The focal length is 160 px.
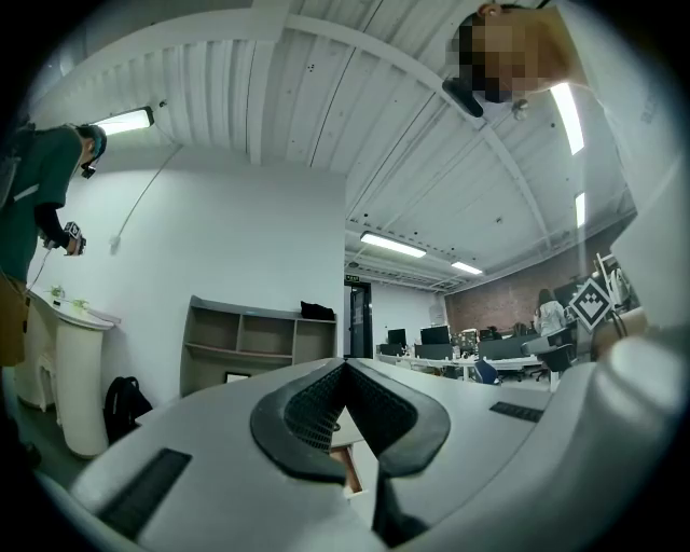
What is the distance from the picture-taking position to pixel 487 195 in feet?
5.672

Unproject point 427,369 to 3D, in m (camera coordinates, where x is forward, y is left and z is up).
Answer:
(2.597, -1.547, -1.794)

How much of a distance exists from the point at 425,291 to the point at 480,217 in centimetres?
357.0

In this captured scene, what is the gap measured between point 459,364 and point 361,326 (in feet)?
9.081

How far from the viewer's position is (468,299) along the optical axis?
4.548 m

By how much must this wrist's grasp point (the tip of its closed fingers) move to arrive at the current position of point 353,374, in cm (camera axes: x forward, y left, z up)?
(-1.5, 0.3, -1.2)

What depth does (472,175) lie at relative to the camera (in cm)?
150.2

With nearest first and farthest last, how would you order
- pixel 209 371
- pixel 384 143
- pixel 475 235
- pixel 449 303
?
1. pixel 209 371
2. pixel 384 143
3. pixel 475 235
4. pixel 449 303

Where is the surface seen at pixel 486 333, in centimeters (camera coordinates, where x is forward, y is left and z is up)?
(288.7, -324.6, -136.9)

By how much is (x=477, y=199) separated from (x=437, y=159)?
1.016m

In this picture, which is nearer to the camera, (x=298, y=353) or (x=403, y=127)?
(x=298, y=353)

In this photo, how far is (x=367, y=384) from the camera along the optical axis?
0.268 feet

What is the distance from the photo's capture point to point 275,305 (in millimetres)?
985

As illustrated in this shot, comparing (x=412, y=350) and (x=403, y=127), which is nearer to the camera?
(x=403, y=127)

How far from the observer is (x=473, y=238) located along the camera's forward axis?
8.908ft

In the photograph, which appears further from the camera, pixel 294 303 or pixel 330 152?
pixel 330 152

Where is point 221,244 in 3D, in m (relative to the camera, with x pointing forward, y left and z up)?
(0.958, 0.861, 0.209)

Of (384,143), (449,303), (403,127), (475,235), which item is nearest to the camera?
(403,127)

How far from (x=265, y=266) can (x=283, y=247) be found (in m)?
0.197

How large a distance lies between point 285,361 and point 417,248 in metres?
2.343

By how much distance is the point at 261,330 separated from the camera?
0.906 metres

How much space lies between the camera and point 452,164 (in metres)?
1.435

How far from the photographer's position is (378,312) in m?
4.374

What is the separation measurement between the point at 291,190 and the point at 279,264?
2.514ft

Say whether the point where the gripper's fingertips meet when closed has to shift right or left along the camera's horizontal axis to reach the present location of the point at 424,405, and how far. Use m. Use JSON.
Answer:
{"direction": "right", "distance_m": 0.025}

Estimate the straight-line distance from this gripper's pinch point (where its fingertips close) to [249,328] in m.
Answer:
1.011

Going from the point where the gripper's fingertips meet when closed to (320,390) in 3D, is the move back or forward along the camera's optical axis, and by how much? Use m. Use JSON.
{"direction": "back", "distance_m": 0.031}
